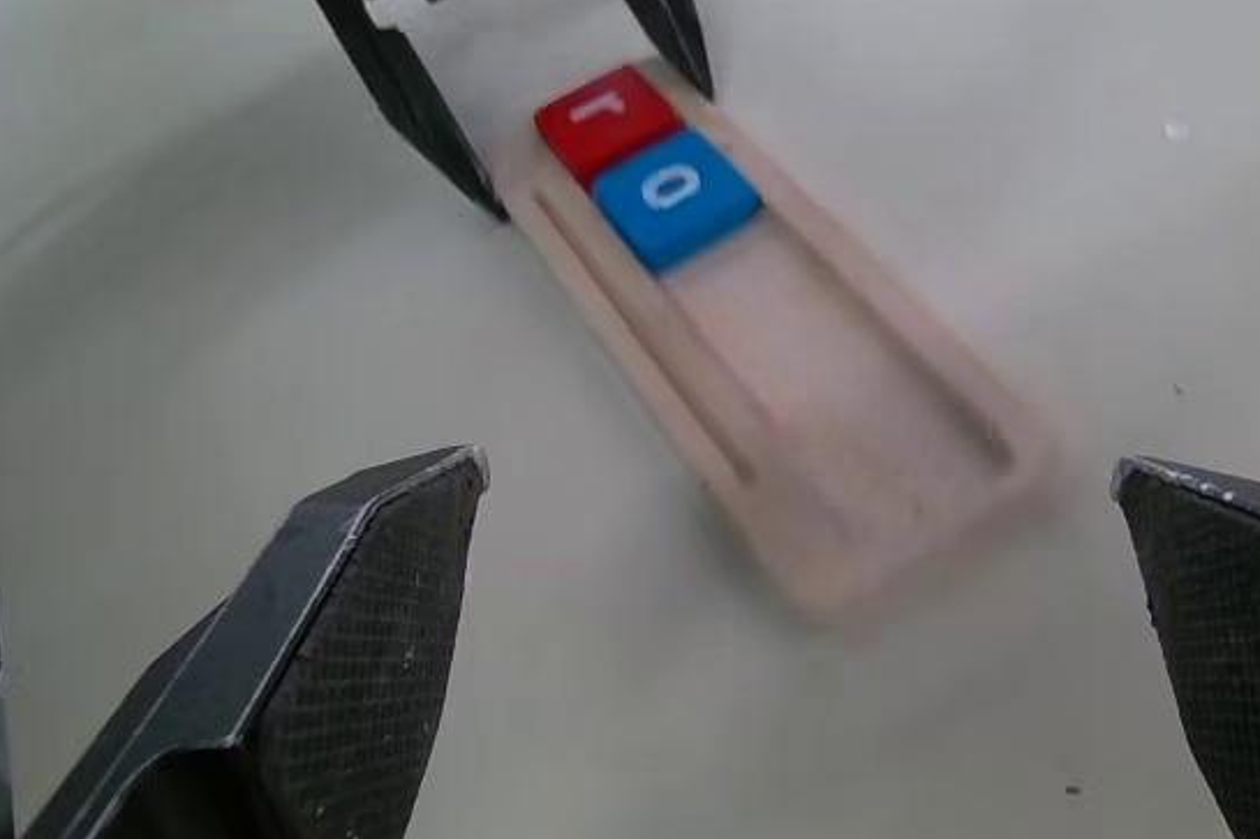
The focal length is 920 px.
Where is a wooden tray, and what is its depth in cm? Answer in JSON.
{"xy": [858, 444], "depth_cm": 17.5}
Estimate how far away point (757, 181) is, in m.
0.218
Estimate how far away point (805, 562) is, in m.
0.164
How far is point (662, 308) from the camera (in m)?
0.204
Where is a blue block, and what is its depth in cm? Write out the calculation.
Position in the image: (678, 195)
Edge pixels: (621, 232), (729, 164)
Apparent span = √((729 - 621)² + (232 - 164)²) = 128 px
Actual span ≈ 3.1 cm
Distance = focal length × actual span / apparent span = 920 × 3.1 / 128 = 22.3 cm
